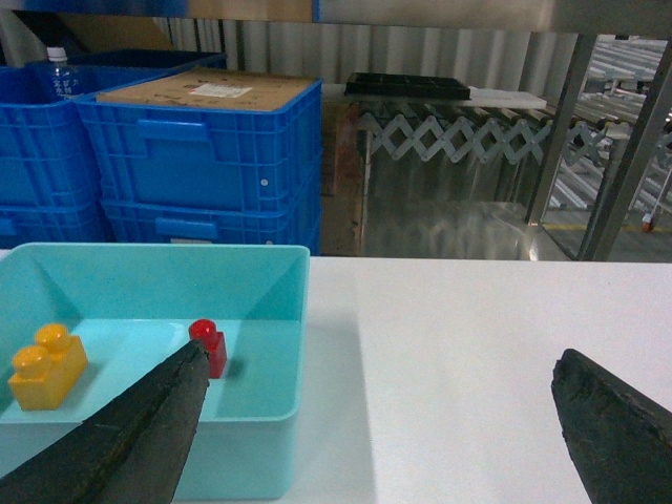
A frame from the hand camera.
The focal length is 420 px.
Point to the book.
no book in this image
In terms of distance to the camera, which is greater: the spot at pixel <413, 453> or the spot at pixel <471, 333>?
the spot at pixel <471, 333>
What's the camera's distance to the spot at pixel <271, 130>? I need it in centimetres.
approximately 60.8cm
